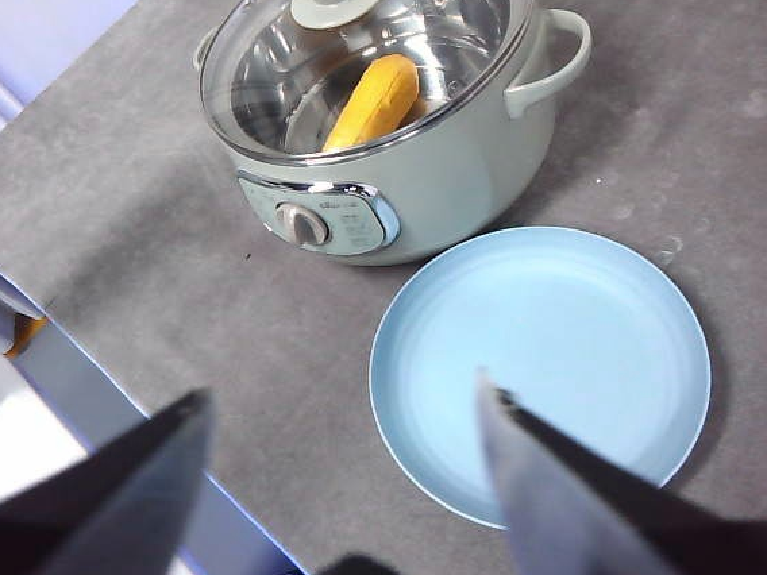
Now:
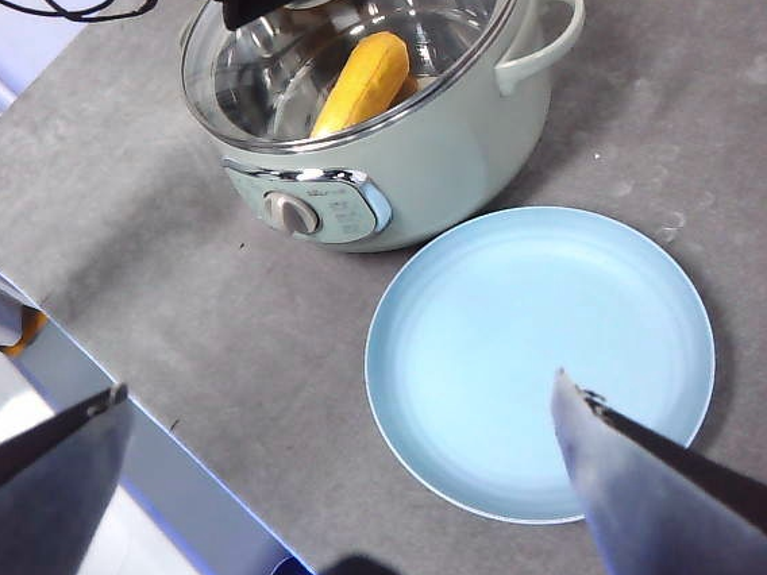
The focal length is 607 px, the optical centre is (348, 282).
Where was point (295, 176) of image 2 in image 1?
[306, 188]
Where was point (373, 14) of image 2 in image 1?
[386, 37]
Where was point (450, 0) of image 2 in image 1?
[461, 27]
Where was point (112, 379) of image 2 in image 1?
[113, 382]
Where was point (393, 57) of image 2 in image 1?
[404, 79]
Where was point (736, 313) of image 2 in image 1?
[731, 335]
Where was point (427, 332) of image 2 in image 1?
[430, 345]
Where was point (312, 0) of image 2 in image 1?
[328, 21]
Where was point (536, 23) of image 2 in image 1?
[545, 51]
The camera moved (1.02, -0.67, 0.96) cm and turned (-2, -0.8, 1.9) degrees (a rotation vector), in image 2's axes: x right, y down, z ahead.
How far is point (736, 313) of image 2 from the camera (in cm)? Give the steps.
Match in image 1: (731, 335)
Lens distortion: small
With the camera's turn undone = (731, 335) rotated by (2, 0.8, -1.9) degrees = (743, 301)
Shift in y = 301 - 313 = -12 px
Pixels from centre = 301 - 282 = 19 px
Depth = (focal length · move down - pixels from centre · move ahead) / shift = (607 · (-0.67) - 19 · 0.96) / (-12) = (-406.69 - 18.24) / (-12) = -424.93 / (-12) = 35.4 cm
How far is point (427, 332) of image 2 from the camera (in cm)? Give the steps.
Match in image 1: (430, 345)
Lens distortion: small
With the camera's turn undone = (430, 345) rotated by (2, 0.8, -1.9) degrees = (440, 321)
Shift in x = 440 - 427 = 13 px
Pixels from centre = 440 - 348 = 92 px
Depth = (focal length · move right - pixels from centre · move ahead) / shift = (607 · 1.02 - 92 · 0.96) / 13 = (619.14 - 88.32) / 13 = 530.82 / 13 = 40.8 cm
